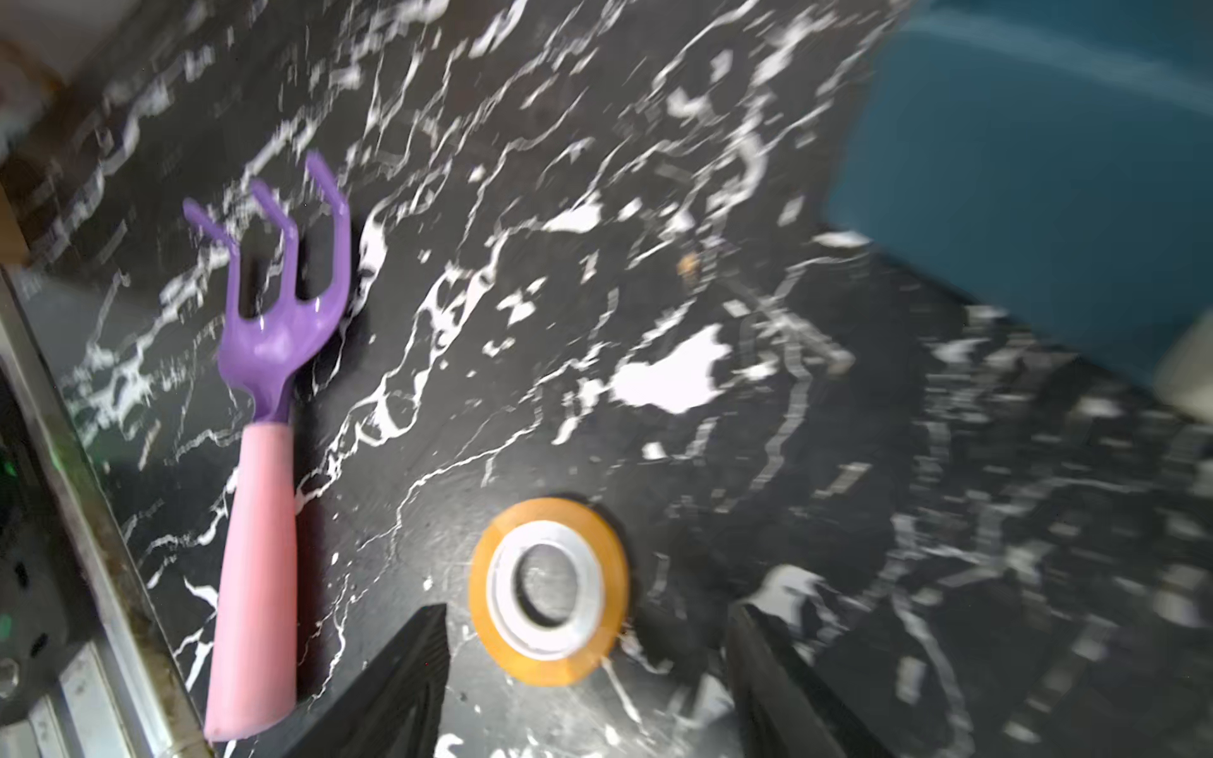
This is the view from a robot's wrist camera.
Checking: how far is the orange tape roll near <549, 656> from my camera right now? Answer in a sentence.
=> In this image, the depth of the orange tape roll near <549, 656> is roughly 13.4 centimeters.
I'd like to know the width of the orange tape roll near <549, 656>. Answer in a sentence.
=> The breadth of the orange tape roll near <549, 656> is about 5.4 centimeters.
